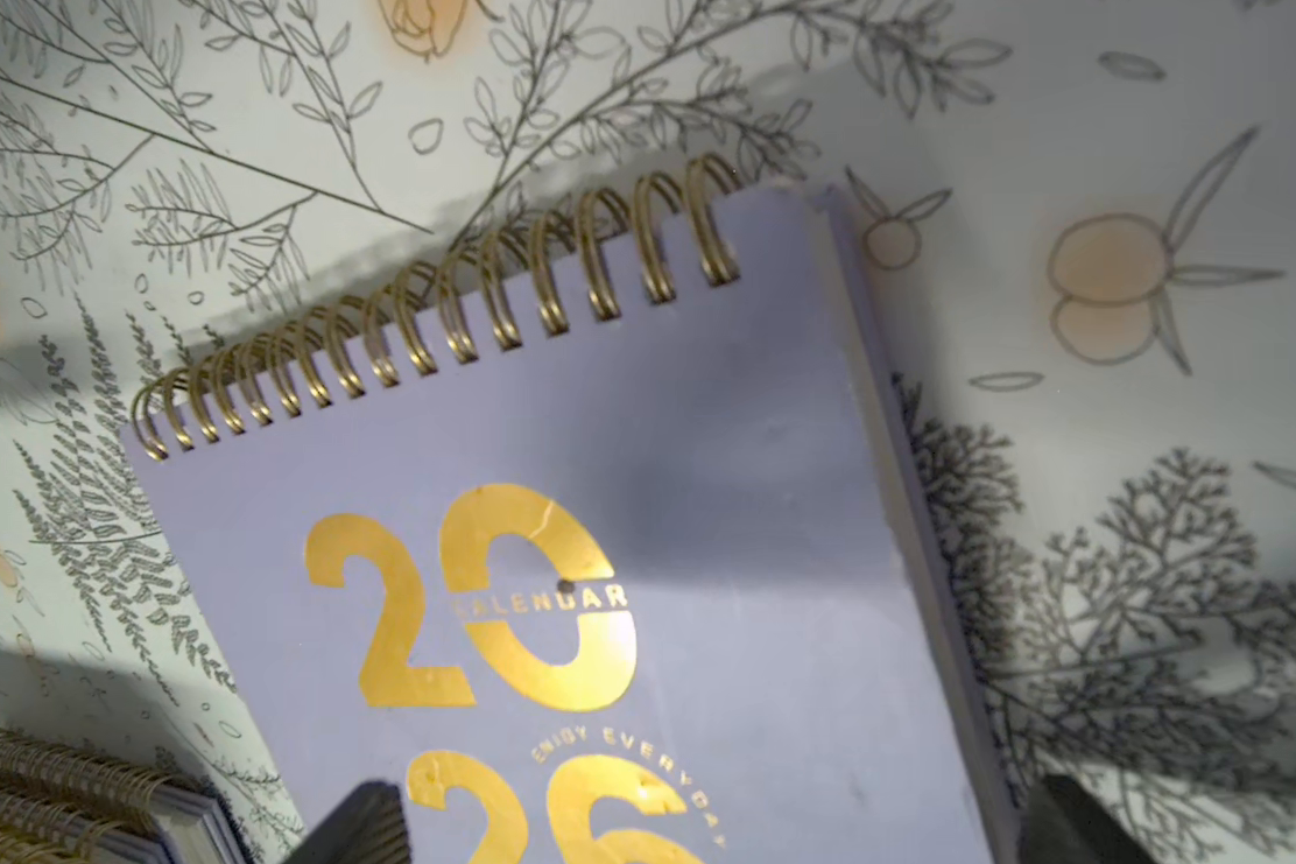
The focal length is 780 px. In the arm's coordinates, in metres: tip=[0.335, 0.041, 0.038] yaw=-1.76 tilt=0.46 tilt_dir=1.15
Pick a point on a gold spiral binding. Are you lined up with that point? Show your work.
Gold spiral binding: at (589, 217)
Going straight down, the gripper lands at: (752, 742)
Offset right in the picture ≈ -0.026 m
Offset up in the picture ≈ 0.063 m
Picture right, in the arm's axes = (cos(yaw), sin(yaw)) = (cos(-1.76), sin(-1.76)) = (-0.188, -0.982)
Picture up, in the arm's axes = (-sin(yaw), cos(yaw)) = (0.982, -0.188)
Move = offset right * picture right + offset up * picture up = -0.026 * (-0.188, -0.982) + 0.063 * (0.982, -0.188) = (0.067, 0.014) m
Target = tip + move = (0.335, 0.041) + (0.067, 0.014) = (0.402, 0.055) m
Distance to move = sqrt(0.067^2 + 0.014^2) = 0.068 m
Lined up (within 0.02 m)? 0.068 >= 0.02, so no
